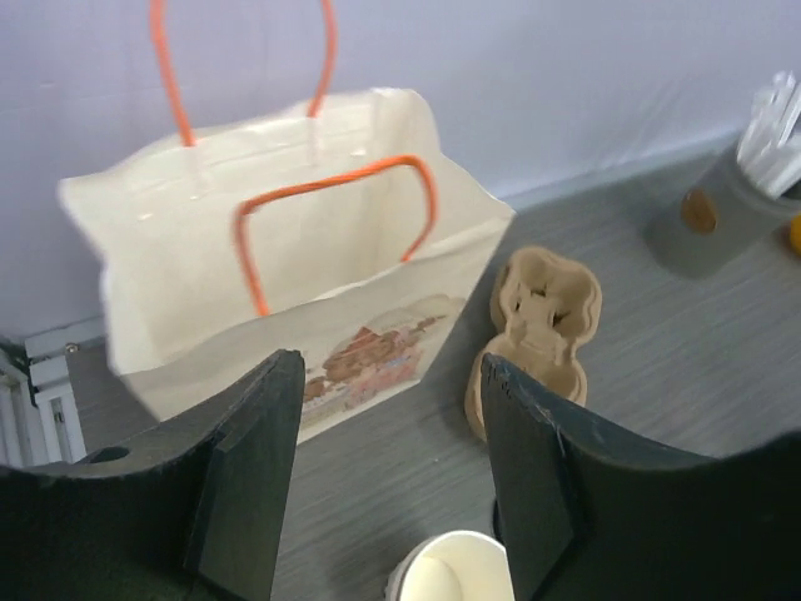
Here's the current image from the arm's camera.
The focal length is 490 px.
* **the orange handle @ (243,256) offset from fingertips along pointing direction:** 17.7 cm.
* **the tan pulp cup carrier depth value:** 54.6 cm.
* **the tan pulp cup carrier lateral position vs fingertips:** Right by 16.6 cm.
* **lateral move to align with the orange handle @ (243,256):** Left by 11.2 cm.
